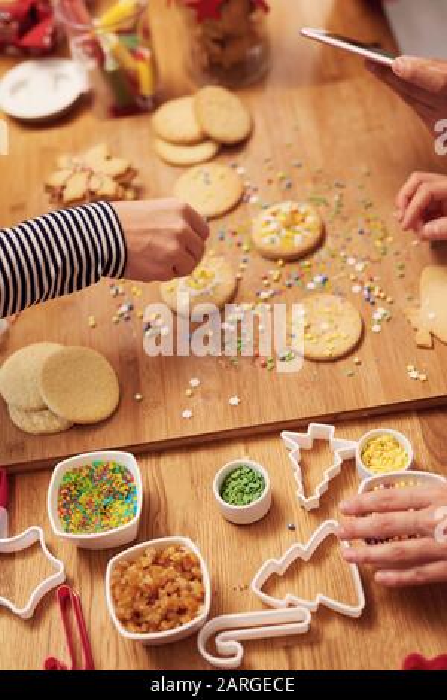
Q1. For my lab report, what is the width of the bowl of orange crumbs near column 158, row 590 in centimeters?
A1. Around 8.7 cm

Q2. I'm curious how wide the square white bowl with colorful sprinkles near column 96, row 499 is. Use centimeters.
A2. Around 8.5 cm

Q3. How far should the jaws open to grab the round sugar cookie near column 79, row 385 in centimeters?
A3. Around 7.6 cm

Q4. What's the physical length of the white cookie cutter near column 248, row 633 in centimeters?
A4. Around 9.3 cm

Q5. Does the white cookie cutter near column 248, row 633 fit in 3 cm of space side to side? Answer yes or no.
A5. No

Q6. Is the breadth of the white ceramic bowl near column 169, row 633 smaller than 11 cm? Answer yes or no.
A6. Yes

